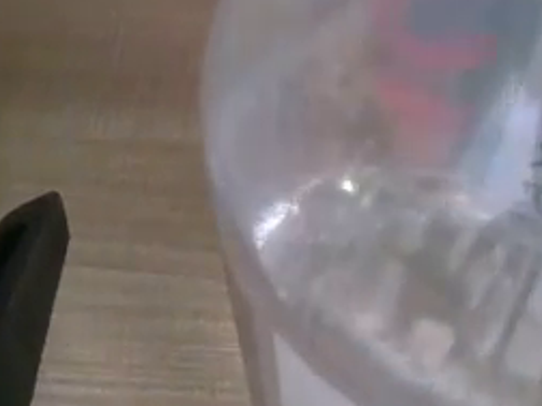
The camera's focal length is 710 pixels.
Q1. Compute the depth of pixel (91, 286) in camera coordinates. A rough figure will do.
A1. 21 cm.

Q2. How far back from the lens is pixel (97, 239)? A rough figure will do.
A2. 22 cm.

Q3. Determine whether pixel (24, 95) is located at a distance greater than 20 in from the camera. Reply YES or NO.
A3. NO.

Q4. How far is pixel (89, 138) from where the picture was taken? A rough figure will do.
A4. 24 cm.

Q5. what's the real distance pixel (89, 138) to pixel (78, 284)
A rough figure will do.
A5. 6 cm.

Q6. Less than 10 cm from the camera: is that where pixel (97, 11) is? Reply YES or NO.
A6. NO.

